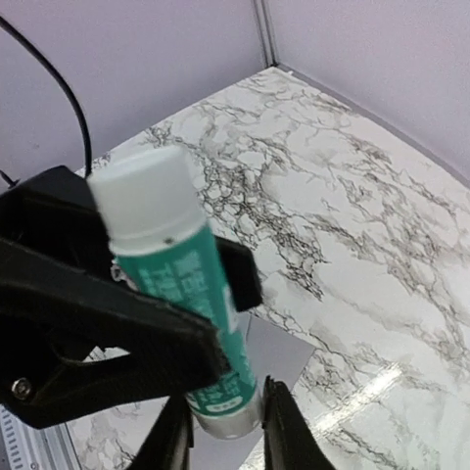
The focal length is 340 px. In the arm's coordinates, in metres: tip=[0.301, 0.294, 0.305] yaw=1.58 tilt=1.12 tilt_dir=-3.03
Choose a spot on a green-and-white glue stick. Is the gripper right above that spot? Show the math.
Green-and-white glue stick: pixel (189, 279)
Where the gripper would land: (218, 404)
Error right in the image ≈ 0.006 m (measured in the arm's xy plane; from this camera angle, the point appears left of the landing spot)
Error up in the image ≈ 0.013 m
Image right, in the arm's axes = (cos(yaw), sin(yaw)) = (cos(1.58), sin(1.58)) = (-0.009, 1.000)
Image up, in the arm's axes = (-sin(yaw), cos(yaw)) = (-1.000, -0.009)
Move = error right × image right + error up × image up = 0.006 × (-0.009, 1.000) + 0.013 × (-1.000, -0.009) = (-0.013, 0.006) m
Goal = tip + move = (0.301, 0.294) + (-0.013, 0.006) = (0.288, 0.300) m
Distance to move = √((-0.013)² + 0.006²) = 0.014 m
Lined up (within 0.02 m)? 0.014 < 0.02, so yes
